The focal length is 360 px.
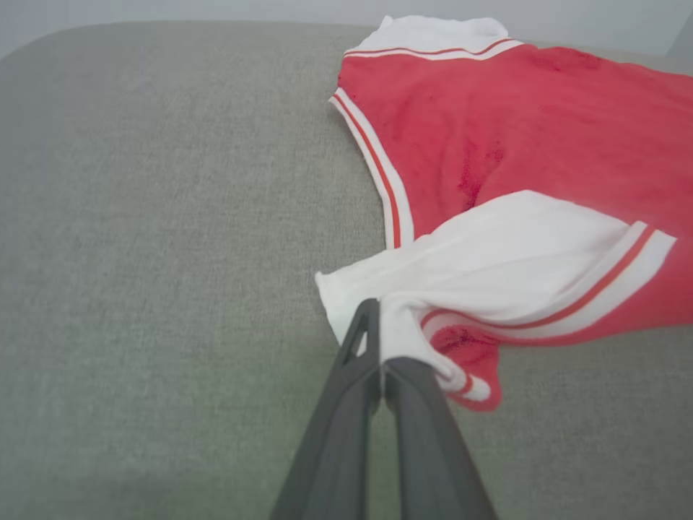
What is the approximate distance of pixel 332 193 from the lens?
0.684ft

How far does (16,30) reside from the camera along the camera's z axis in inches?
22.72

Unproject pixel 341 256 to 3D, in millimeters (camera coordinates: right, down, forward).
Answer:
(-3, -3, 186)

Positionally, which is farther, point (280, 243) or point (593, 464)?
point (280, 243)

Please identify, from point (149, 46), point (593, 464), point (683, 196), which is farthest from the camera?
point (149, 46)

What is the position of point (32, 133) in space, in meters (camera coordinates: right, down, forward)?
(-0.224, -0.090, 0.263)

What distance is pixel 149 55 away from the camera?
334mm

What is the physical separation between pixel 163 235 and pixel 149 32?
0.997 feet

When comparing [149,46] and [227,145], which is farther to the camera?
[149,46]

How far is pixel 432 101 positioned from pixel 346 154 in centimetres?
7.7

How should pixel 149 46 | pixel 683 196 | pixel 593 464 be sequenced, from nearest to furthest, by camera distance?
pixel 593 464
pixel 683 196
pixel 149 46

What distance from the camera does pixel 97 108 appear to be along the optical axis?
10.84 inches

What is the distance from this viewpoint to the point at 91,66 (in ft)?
1.08

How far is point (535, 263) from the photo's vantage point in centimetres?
15.0

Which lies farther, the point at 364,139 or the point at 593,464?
the point at 364,139

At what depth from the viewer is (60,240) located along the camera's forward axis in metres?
0.20

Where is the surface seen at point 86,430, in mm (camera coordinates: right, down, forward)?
(-107, 70, 155)

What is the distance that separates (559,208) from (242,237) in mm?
165

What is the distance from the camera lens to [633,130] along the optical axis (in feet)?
0.73

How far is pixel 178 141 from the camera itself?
0.793 feet

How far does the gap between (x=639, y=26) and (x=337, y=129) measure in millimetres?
674

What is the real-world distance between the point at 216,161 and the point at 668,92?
1.154 feet

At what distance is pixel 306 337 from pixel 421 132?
5.92 inches
